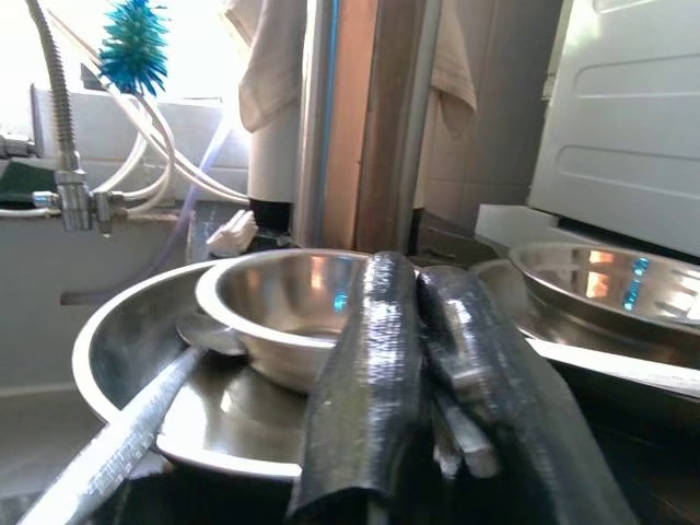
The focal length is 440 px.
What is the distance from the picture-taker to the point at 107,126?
513 millimetres

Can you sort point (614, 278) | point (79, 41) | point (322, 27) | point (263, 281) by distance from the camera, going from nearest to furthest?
point (263, 281) < point (614, 278) < point (322, 27) < point (79, 41)

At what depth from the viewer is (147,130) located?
1.542 ft

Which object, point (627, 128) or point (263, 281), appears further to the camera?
point (627, 128)

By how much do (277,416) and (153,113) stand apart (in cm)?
36.2

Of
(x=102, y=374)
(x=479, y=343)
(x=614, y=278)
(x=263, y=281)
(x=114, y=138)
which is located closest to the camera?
(x=479, y=343)

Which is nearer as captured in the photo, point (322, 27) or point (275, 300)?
point (275, 300)

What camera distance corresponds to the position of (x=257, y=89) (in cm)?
43.8

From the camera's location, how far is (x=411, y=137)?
1.259ft

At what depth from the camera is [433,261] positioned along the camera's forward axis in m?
0.437

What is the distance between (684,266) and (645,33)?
281 mm

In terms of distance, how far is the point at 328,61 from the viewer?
13.87 inches

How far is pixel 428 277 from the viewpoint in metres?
0.086

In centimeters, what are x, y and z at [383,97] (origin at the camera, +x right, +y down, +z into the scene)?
(2.8, -13.1, 36.5)

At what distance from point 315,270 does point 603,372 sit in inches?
5.79

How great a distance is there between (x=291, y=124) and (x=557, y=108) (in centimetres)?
32.2

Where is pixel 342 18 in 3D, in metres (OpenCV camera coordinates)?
(-0.006, -0.183, 0.338)

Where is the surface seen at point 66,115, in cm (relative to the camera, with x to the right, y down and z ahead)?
(-24.4, -12.0, 37.6)

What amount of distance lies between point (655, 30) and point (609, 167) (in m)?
0.131

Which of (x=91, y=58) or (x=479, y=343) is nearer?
(x=479, y=343)

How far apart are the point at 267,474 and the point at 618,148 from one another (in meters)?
0.481

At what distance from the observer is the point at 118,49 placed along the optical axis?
38.4 cm

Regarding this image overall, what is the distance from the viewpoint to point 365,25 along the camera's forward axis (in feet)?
1.119
